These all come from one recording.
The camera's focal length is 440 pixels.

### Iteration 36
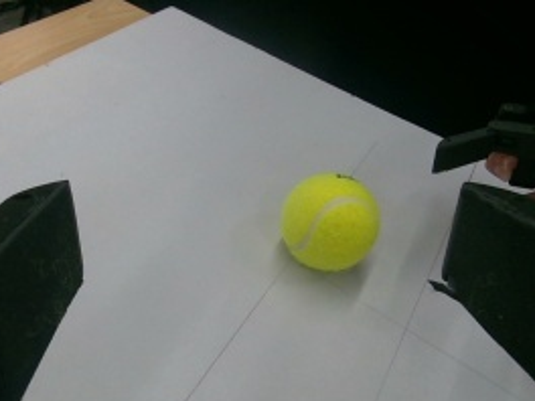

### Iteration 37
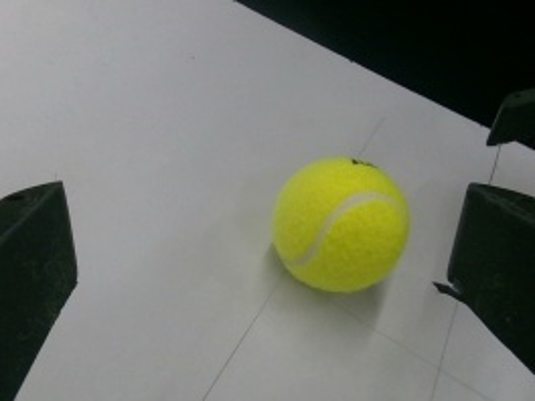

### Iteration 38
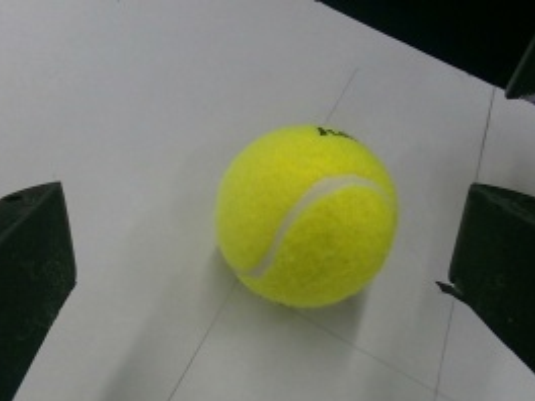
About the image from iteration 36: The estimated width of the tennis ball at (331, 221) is 6cm.
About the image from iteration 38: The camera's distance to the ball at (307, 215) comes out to 13cm.
